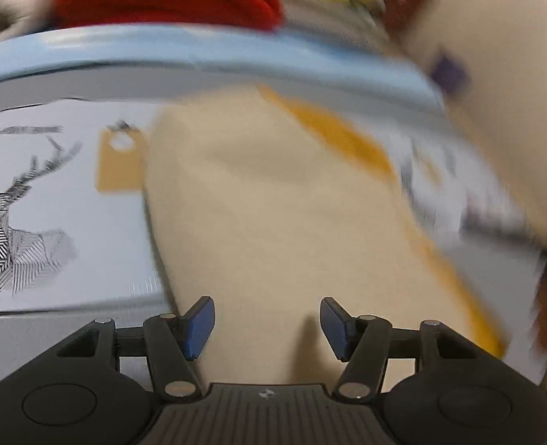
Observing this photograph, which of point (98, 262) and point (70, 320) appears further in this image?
point (98, 262)

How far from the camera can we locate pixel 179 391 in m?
0.056

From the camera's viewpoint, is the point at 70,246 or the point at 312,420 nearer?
the point at 312,420

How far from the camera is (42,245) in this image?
8.35 inches

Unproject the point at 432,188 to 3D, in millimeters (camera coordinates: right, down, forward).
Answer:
(336, -75, 552)

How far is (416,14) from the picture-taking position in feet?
3.554

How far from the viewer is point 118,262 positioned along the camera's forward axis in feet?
0.774

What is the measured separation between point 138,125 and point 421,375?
41.0 centimetres

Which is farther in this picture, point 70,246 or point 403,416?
point 70,246

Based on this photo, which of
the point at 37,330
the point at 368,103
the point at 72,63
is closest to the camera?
the point at 37,330

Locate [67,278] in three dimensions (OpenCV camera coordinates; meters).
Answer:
(-0.180, 0.047, 0.207)

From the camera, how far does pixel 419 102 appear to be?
2.971ft

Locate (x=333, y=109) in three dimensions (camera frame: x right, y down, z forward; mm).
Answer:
(132, -248, 600)

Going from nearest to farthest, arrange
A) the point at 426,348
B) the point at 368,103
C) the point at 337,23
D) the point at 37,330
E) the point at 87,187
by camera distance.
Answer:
the point at 426,348, the point at 37,330, the point at 87,187, the point at 368,103, the point at 337,23

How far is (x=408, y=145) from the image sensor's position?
64.2cm

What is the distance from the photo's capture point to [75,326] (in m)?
0.186

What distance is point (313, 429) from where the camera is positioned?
1.84 inches

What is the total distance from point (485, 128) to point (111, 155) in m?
1.607

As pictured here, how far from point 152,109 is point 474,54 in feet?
5.325

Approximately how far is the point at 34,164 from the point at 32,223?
0.091m

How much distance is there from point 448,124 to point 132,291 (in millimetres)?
1181

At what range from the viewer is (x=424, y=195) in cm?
51.5

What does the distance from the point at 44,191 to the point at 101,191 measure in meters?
0.070
